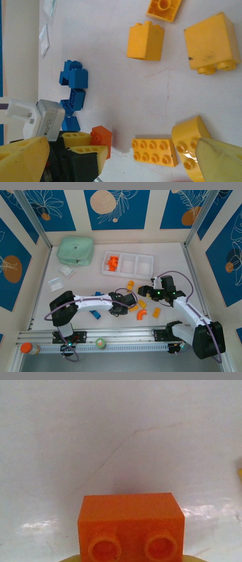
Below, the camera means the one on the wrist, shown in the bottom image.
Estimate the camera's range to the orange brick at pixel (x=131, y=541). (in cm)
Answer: 7.6
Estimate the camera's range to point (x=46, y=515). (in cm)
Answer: 11.3
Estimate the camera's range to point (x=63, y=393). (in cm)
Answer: 10.2
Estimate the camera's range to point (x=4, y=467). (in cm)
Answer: 10.7
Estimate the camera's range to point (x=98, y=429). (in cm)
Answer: 10.6
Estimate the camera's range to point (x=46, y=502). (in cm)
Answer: 11.2
